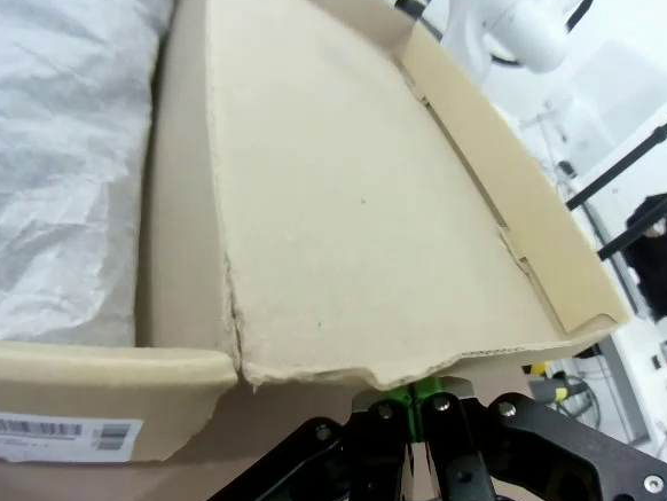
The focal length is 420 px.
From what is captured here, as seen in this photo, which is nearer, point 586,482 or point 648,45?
point 586,482

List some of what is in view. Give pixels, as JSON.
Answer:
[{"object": "cardboard lid", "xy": [354, 227]}]

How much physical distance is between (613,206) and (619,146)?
24.2 cm

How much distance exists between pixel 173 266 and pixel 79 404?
68mm

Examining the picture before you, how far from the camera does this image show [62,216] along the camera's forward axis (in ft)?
0.417

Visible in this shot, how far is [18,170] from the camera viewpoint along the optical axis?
0.118 m

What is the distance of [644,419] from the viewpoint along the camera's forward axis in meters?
0.729

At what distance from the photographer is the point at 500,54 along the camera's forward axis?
2.229ft

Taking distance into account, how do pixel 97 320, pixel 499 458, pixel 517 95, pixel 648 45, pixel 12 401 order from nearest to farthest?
pixel 12 401 → pixel 499 458 → pixel 97 320 → pixel 648 45 → pixel 517 95

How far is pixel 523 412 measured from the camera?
0.302 ft

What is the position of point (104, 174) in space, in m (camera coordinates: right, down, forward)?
(-0.095, -0.031, 0.153)

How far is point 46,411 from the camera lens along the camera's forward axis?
0.239ft

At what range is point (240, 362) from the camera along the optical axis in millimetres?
90

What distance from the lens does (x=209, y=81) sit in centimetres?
14.4

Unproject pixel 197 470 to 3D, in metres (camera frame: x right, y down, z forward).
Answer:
(-0.065, 0.104, 0.171)

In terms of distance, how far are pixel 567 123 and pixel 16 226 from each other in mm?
1250

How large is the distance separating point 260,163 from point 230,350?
75 millimetres

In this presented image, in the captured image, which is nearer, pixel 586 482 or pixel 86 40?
pixel 586 482
